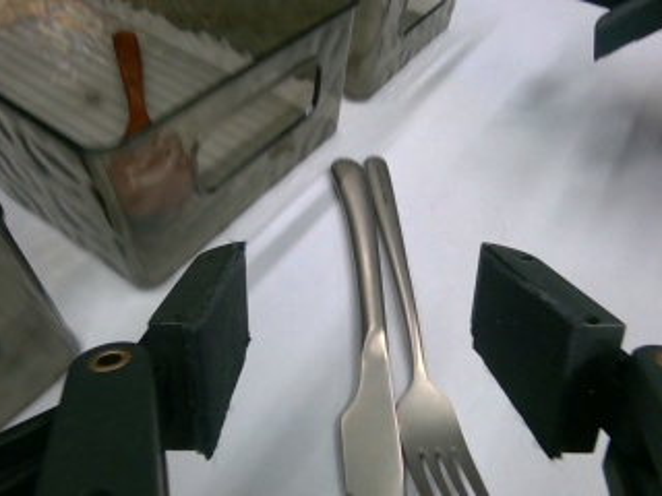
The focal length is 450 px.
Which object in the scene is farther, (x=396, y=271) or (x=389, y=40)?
(x=389, y=40)

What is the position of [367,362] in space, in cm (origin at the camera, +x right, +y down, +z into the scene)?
(1.4, 4.6, 17.8)

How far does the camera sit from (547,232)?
0.24 metres

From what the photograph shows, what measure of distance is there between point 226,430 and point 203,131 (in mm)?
108

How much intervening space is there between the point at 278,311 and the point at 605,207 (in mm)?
195

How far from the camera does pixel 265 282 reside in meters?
0.20

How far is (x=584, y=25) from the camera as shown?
0.40 m

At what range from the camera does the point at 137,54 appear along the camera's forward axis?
29.1 centimetres

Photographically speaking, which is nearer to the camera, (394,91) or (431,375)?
(431,375)

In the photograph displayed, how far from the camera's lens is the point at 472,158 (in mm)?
269

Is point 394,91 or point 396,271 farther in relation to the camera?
point 394,91

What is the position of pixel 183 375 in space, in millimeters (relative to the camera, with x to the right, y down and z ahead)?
(-24, 20, 71)

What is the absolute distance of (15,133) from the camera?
153 millimetres

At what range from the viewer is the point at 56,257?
19.5cm

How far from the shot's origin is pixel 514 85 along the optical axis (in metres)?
0.32

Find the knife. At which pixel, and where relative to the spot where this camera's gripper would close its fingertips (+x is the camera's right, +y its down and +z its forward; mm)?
(367, 342), offset (7, 31, 70)

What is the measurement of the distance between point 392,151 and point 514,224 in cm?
7.9

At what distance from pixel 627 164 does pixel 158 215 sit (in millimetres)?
278
